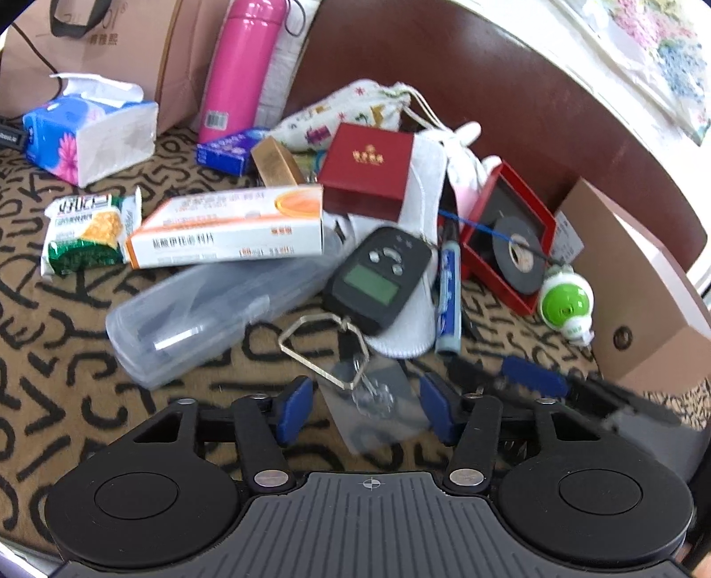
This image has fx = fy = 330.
Point to a red gift box, then give the depth in metres. Don't guess: give "not visible" if it isn't shown. (368, 170), 0.245 m
Please tell me the depth of the spot at (406, 320) as seen from the camera. [metres] Tell me briefly. 0.222 m or so.
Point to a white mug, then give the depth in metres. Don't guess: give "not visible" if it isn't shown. not visible
